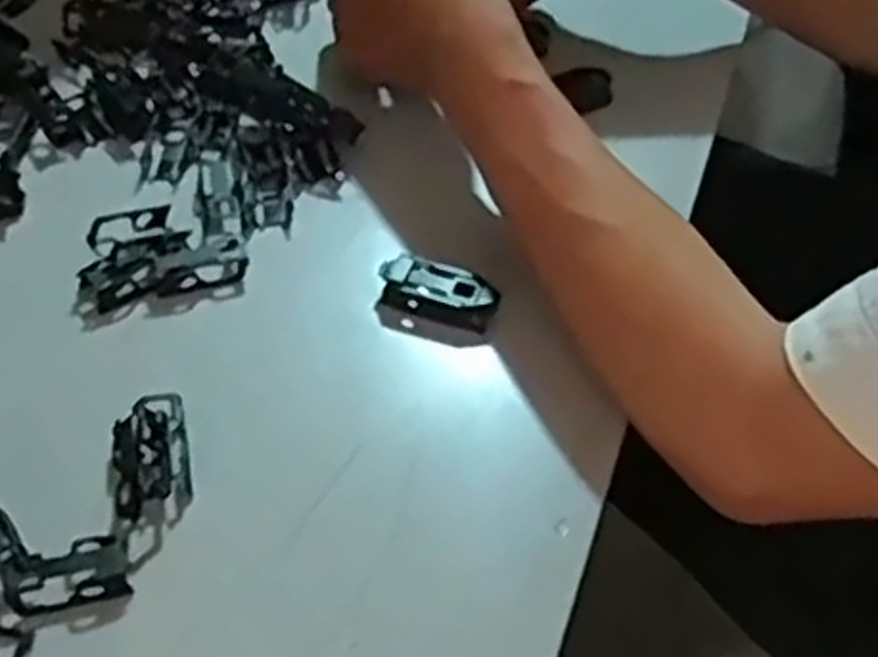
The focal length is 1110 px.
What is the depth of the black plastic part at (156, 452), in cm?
39.7
